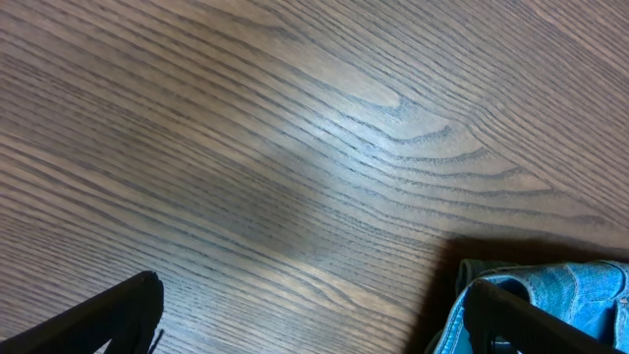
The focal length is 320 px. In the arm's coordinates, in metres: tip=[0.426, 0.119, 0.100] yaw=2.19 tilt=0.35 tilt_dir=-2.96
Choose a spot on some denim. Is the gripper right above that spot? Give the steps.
Denim: pixel (580, 291)
Where the gripper would land: (287, 208)
Error right in the picture ≈ 0.180 m
Error up in the picture ≈ -0.049 m
Picture right, in the arm's axes = (cos(yaw), sin(yaw)) = (cos(2.19), sin(2.19)) = (-0.580, 0.814)
Picture up, in the arm's axes = (-sin(yaw), cos(yaw)) = (-0.814, -0.580)
Move = error right × picture right + error up × picture up = 0.180 × (-0.580, 0.814) + (-0.049) × (-0.814, -0.580) = (-0.065, 0.175) m
Goal = tip + move = (0.426, 0.119) + (-0.065, 0.175) = (0.361, 0.294) m
Distance to move = √((-0.065)² + 0.175²) = 0.187 m
Lined up (within 0.02 m)? 0.187 ≥ 0.02, so no
